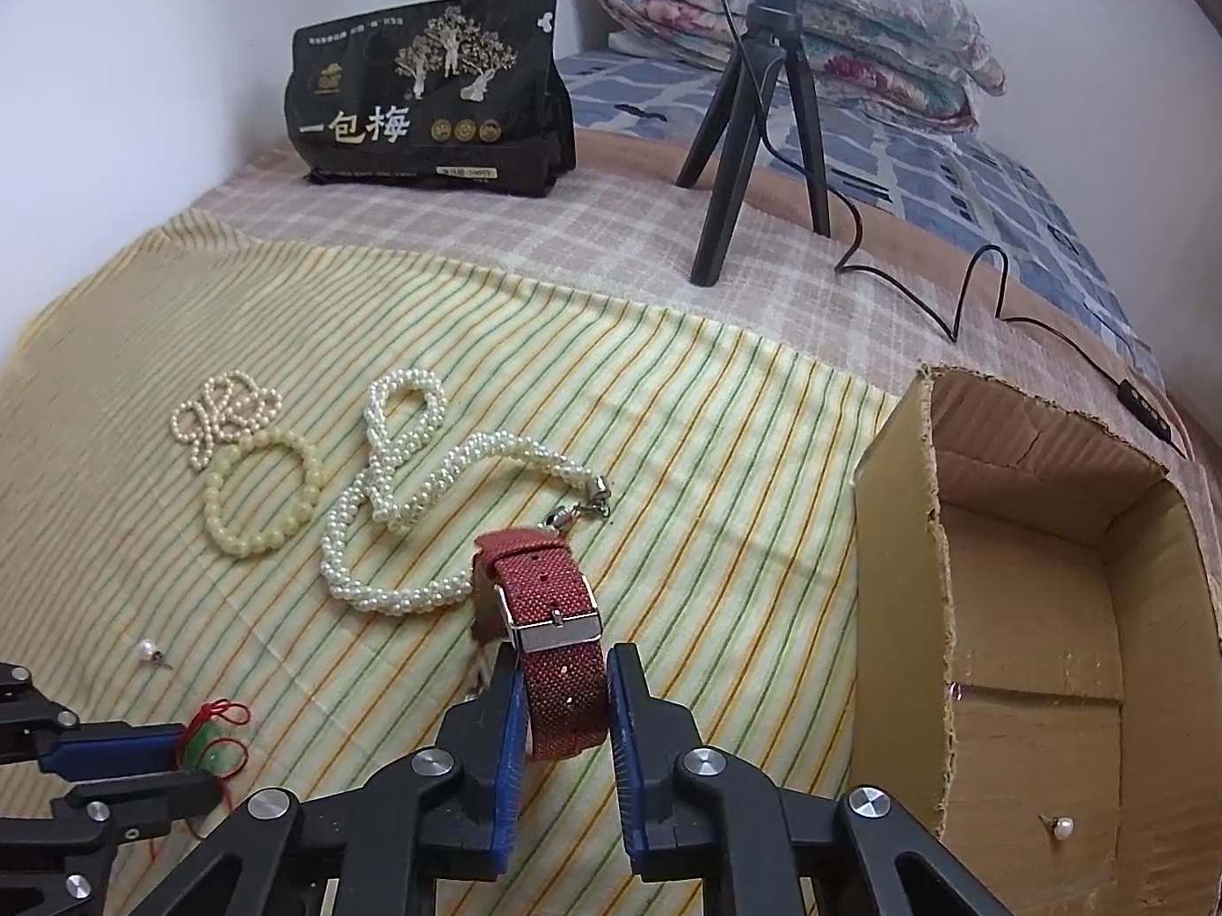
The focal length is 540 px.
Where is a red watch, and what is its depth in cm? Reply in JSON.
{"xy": [536, 603], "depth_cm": 11.5}
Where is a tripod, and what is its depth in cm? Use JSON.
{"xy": [737, 99], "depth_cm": 21.9}
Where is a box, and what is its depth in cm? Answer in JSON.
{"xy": [971, 627], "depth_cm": 15.4}
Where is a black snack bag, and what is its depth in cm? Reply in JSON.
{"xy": [444, 95], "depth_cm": 28.2}
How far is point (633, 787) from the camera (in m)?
0.074
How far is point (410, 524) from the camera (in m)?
0.180
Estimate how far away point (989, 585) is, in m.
0.163
